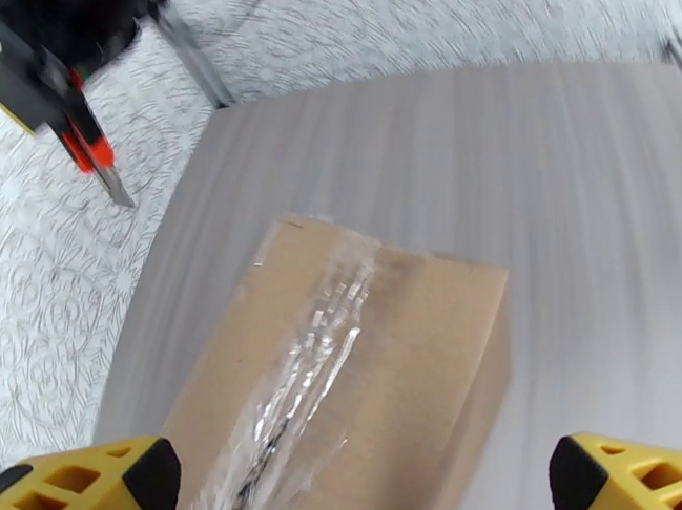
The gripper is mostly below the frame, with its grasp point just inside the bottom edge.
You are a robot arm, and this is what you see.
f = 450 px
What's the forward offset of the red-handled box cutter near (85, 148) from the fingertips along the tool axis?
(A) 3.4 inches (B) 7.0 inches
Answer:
B
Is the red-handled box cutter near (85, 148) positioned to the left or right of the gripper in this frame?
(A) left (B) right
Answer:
A
